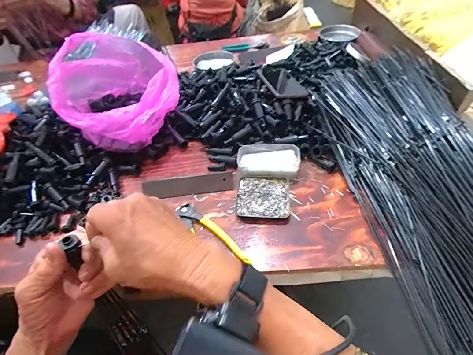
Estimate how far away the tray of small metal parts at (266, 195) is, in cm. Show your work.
Opposite edges: (236, 199), (290, 199)
Physical size ≈ 10.0 cm
Apparent size = 290 − 236 = 54 px
Focal length ≈ 280 px
Depth = focal length × physical size ÷ apparent size = 280 × 10.0 ÷ 54 = 51.9 cm
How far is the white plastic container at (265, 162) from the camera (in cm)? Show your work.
Opposite edges: (236, 159), (300, 163)
Physical size ≈ 12.9 cm
Apparent size = √((300 − 236)² + (163 − 159)²) = 64 px
Depth = focal length × physical size ÷ apparent size = 280 × 12.9 ÷ 64 = 56.4 cm
